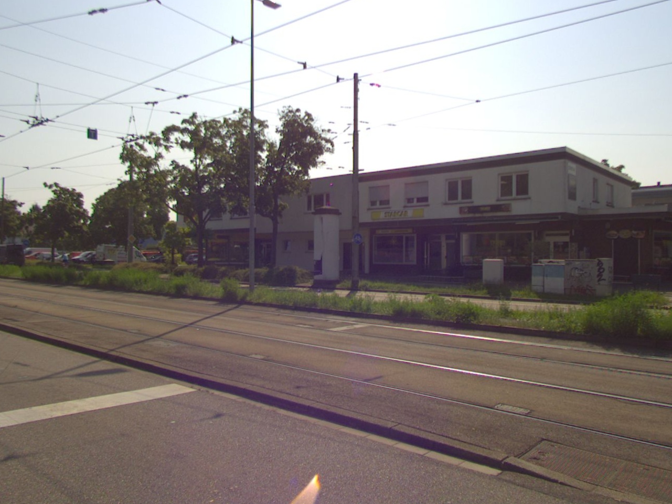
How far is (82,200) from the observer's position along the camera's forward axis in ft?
183

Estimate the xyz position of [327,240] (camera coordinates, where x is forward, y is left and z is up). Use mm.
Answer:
(28411, 460, 585)

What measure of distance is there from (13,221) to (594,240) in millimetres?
67126

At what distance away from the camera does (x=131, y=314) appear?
14.1m

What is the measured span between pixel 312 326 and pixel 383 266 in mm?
25236

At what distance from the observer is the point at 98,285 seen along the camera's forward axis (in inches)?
913

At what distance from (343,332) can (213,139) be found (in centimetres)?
3082

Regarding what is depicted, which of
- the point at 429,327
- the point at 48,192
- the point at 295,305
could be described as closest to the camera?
the point at 429,327

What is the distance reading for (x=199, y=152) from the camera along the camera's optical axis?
3531cm

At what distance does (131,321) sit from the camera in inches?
502

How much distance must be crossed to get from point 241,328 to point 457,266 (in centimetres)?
2346

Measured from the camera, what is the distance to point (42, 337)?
9.74 metres

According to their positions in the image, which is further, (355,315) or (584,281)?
(584,281)

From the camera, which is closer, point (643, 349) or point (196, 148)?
point (643, 349)

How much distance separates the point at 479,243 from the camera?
115 feet

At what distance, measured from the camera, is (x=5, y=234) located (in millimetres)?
68707

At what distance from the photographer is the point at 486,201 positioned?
2969 cm

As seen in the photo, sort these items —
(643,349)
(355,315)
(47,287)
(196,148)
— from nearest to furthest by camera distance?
1. (643,349)
2. (355,315)
3. (47,287)
4. (196,148)

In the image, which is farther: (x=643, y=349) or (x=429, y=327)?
(x=429, y=327)

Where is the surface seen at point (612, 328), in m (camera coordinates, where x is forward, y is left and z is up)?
(10.02, -5.17, -1.38)

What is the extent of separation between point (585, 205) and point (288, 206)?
20.4m

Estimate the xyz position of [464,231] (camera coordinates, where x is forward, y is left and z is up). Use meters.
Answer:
(32.73, -7.93, 1.27)

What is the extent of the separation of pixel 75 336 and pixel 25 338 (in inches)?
44.3
